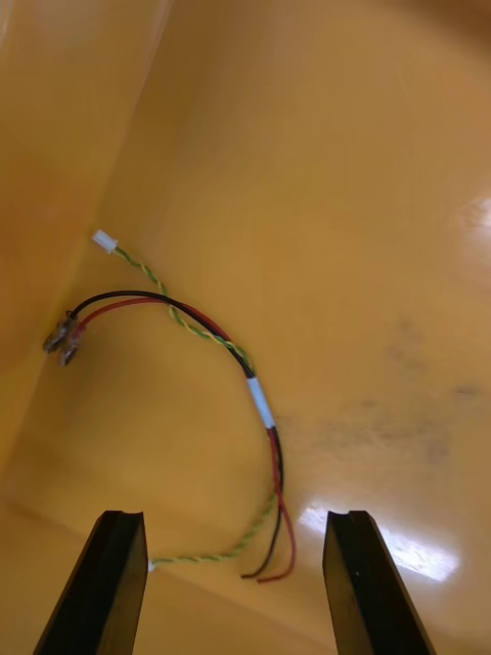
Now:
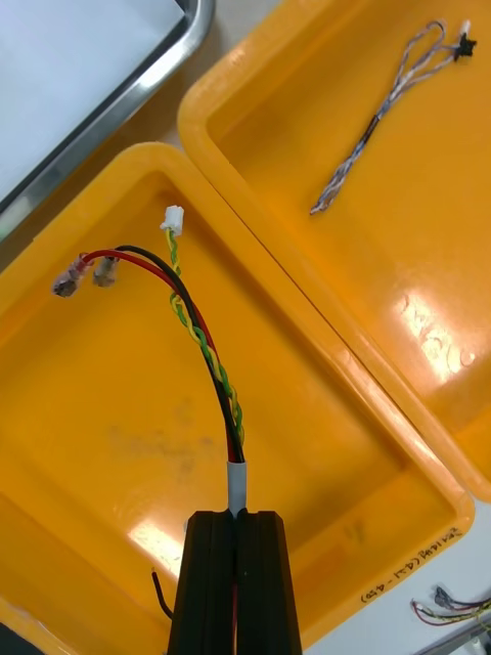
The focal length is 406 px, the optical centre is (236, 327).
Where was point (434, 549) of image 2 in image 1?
out of view
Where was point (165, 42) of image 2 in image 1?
out of view
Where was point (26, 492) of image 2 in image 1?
[181, 557]
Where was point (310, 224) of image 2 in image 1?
out of view
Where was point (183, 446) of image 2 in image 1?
[421, 415]
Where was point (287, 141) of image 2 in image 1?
out of view
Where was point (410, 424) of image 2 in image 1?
out of view
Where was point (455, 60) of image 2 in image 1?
out of view
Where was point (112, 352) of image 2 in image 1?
[232, 282]
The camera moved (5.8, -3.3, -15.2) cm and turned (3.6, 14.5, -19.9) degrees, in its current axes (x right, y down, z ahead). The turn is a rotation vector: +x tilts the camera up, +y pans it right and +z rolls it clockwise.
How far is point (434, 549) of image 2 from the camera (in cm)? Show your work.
In image 1: out of view, so can't triangulate
Depth ≈ 28.9 cm
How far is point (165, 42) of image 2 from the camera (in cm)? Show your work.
In image 1: out of view, so can't triangulate
Depth ≈ 25.3 cm
